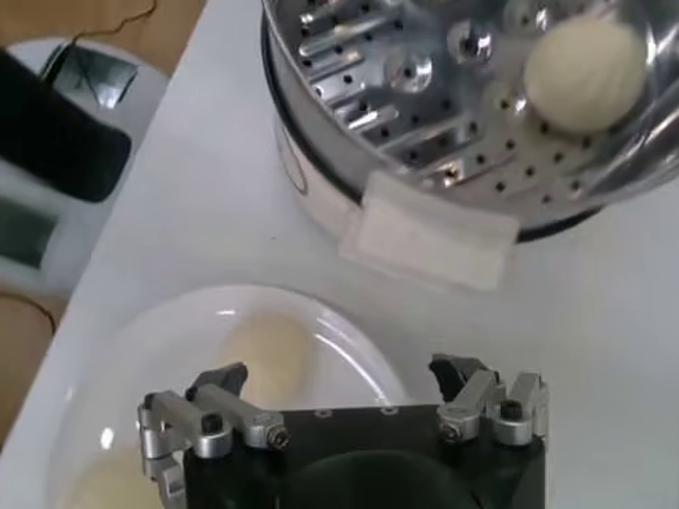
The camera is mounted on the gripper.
Question: What's the camera depth reading for the point at (133, 100)?
Answer: 39.4 in

Question: Is the point at (620, 56) more distant from the camera than 5 in?
Answer: yes

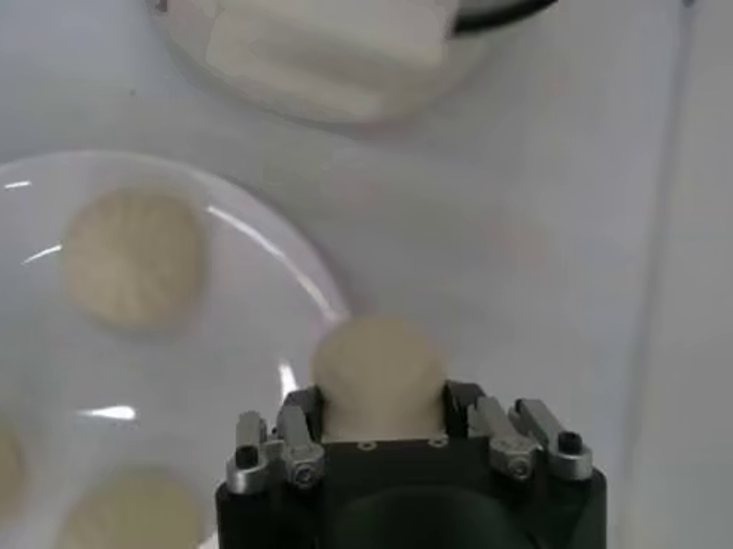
Question: What's the camera depth reading for the point at (88, 334)?
Answer: 11.4 in

Question: Is the point at (597, 270) more distant from the camera than 7 in?
Answer: yes

